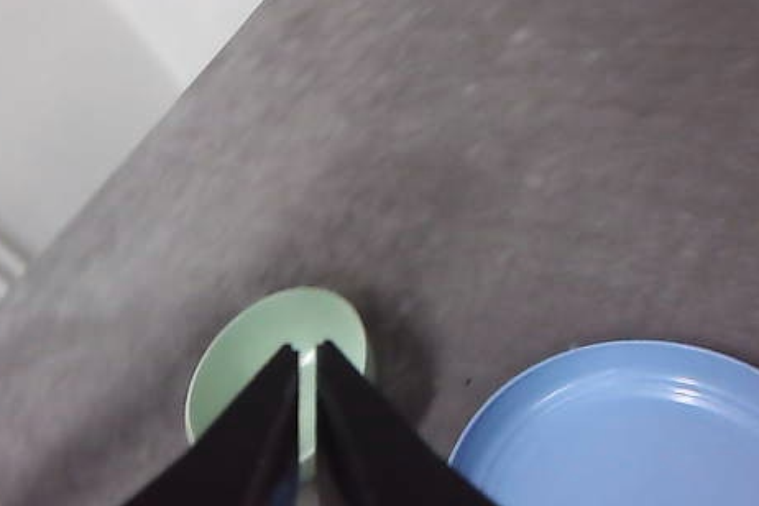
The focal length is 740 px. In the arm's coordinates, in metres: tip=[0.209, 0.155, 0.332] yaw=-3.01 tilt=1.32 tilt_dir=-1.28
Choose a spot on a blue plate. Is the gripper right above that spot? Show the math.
Blue plate: pixel (646, 455)
Spot straight below the gripper: below the image
Error right in the image ≈ 0.025 m
Error up in the image ≈ 0.142 m
Image right, in the arm's axes = (cos(yaw), sin(yaw)) = (cos(-3.01), sin(-3.01)) = (-0.991, -0.131)
Image up, in the arm's axes = (-sin(yaw), cos(yaw)) = (0.131, -0.991)
Move = error right * image right + error up * image up = 0.025 * (-0.991, -0.131) + 0.142 * (0.131, -0.991) = (-0.006, -0.144) m
Target = tip + move = (0.209, 0.155) + (-0.006, -0.144) = (0.203, 0.011) m
Length of the move = sqrt((-0.006)^2 + (-0.144)^2) = 0.144 m
Lined up (within 0.02 m)? 0.144 >= 0.02, so no
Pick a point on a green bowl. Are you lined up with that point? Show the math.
Green bowl: pixel (299, 316)
Spot straight below the gripper: below the image
Error right in the image ≈ -0.157 m
Error up in the image ≈ 0.282 m
Image right, in the arm's axes = (cos(yaw), sin(yaw)) = (cos(-3.01), sin(-3.01)) = (-0.991, -0.131)
Image up, in the arm's axes = (-sin(yaw), cos(yaw)) = (0.131, -0.991)
Move = error right * image right + error up * image up = -0.157 * (-0.991, -0.131) + 0.282 * (0.131, -0.991) = (0.193, -0.259) m
Target = tip + move = (0.209, 0.155) + (0.193, -0.259) = (0.402, -0.104) m
Length of the move = sqrt(0.193^2 + (-0.259)^2) = 0.323 m
Lined up (within 0.02 m)? 0.323 >= 0.02, so no
